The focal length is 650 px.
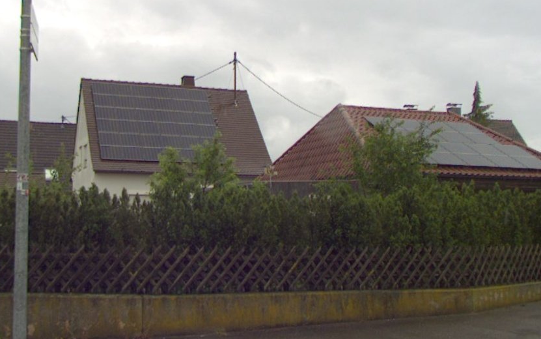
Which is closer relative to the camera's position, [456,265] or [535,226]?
[456,265]

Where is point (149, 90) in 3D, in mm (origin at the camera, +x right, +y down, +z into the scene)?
(-6368, -4025, 33763)

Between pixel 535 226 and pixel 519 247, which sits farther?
pixel 535 226

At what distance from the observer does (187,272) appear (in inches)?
311

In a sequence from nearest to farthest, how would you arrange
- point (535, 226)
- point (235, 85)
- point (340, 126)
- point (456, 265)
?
point (456, 265)
point (535, 226)
point (340, 126)
point (235, 85)

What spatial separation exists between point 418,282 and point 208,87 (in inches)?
1074

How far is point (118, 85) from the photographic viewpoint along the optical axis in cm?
3304

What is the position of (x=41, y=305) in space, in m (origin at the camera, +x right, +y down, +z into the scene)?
(-2.71, 1.55, 7.33)

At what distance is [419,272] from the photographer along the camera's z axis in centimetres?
960

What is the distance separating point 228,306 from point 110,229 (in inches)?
68.4

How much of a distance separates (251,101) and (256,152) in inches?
150

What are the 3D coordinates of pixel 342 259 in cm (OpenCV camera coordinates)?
(97, 121, 928)

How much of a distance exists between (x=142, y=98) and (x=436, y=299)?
25723 millimetres

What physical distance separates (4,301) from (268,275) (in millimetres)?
3335

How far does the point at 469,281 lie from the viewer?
10.4m

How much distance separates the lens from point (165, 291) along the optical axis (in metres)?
7.82

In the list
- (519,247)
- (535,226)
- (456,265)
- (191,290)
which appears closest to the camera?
(191,290)

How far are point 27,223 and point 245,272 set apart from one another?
112 inches

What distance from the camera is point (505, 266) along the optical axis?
1059 cm

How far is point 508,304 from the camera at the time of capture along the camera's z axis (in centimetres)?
1050

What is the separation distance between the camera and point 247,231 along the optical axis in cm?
829

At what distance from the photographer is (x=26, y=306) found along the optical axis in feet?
22.5

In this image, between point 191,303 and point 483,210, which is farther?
point 483,210
